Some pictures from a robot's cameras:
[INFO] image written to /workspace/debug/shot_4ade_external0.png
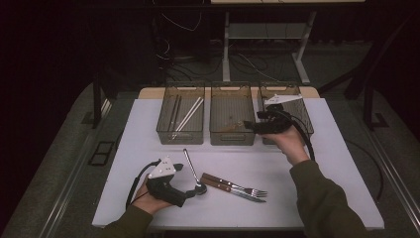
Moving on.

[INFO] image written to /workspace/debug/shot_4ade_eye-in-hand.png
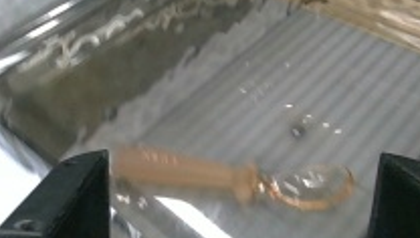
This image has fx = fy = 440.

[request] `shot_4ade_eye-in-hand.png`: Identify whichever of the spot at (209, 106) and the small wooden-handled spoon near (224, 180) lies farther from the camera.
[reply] the spot at (209, 106)
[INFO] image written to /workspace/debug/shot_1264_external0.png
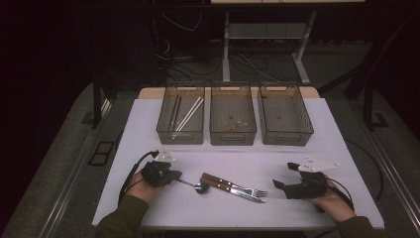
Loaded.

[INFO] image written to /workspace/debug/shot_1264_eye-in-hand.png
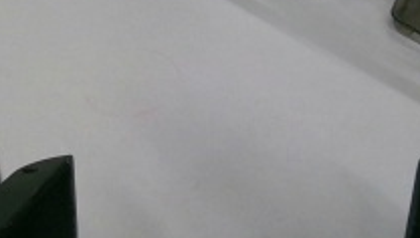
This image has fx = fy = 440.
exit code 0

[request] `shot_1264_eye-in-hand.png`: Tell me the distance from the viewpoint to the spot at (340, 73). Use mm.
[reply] 179mm
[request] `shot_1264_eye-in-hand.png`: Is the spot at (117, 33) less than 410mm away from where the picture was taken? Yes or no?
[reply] yes
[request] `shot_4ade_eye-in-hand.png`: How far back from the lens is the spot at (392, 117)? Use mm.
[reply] 268mm
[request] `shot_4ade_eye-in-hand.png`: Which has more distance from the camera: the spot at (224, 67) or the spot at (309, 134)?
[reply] the spot at (224, 67)
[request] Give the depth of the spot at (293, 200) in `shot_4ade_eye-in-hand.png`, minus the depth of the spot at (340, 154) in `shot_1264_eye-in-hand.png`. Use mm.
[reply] 83mm
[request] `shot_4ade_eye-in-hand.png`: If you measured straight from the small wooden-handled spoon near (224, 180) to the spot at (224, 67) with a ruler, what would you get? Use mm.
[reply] 97mm
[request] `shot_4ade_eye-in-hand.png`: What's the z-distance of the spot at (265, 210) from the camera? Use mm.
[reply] 233mm
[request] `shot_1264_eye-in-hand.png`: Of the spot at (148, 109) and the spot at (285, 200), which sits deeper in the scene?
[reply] the spot at (148, 109)
